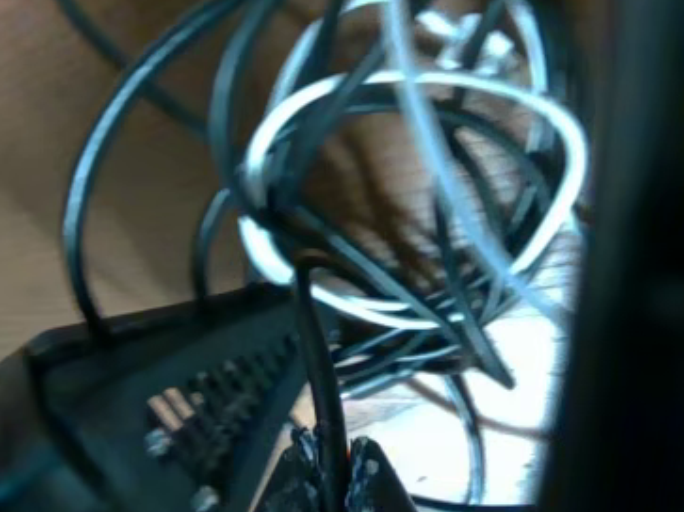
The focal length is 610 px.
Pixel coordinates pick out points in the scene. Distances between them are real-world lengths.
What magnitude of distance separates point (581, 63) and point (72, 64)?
0.180 m

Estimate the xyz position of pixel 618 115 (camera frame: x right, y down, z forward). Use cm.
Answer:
(7.2, -3.7, 16.3)

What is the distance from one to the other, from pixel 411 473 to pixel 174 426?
115 millimetres

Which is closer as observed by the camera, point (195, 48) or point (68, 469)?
point (68, 469)

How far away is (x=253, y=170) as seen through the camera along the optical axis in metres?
0.167

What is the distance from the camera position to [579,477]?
0.199 m

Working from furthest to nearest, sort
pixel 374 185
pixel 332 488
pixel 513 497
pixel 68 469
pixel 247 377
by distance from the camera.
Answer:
pixel 513 497 > pixel 374 185 > pixel 247 377 > pixel 68 469 > pixel 332 488

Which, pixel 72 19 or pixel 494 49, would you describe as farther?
pixel 72 19

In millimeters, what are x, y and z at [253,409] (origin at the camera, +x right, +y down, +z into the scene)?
(-24, 41, 163)

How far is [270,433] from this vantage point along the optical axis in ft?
0.541

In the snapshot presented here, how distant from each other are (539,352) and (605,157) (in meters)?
0.064

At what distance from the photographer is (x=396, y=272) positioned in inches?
8.04

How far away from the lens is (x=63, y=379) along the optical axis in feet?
0.451

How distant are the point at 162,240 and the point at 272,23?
97mm

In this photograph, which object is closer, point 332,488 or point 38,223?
point 332,488

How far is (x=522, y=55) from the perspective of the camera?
0.167m

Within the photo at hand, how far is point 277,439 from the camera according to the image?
166mm

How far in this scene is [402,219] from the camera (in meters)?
0.197

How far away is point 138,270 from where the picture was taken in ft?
0.830

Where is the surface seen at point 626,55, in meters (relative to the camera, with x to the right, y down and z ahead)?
(0.072, -0.051, 0.158)

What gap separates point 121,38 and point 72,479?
0.522 feet

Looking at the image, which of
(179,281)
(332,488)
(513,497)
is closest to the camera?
(332,488)
